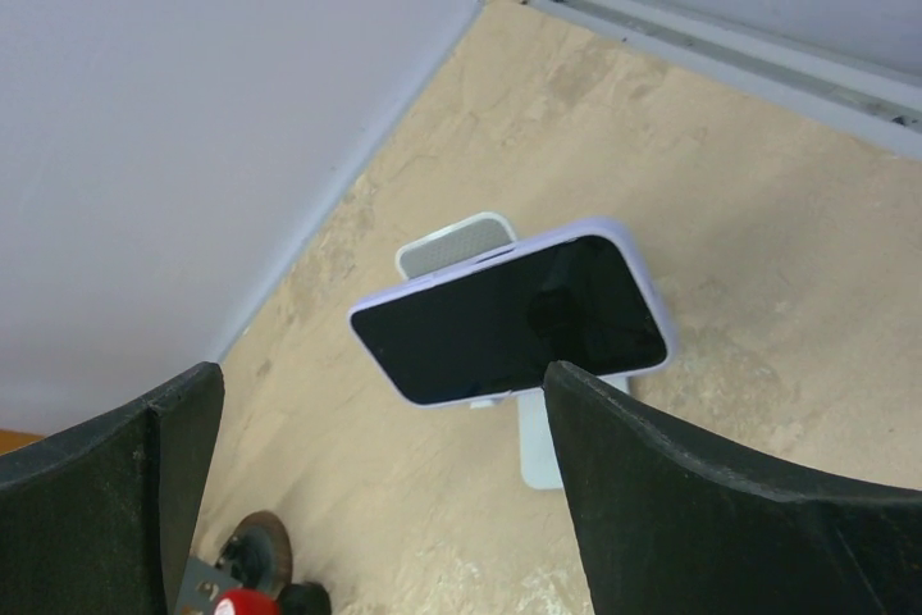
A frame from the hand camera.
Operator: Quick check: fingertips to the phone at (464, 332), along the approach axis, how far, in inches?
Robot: 3.1 in
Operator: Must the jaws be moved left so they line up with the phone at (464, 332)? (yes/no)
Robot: No
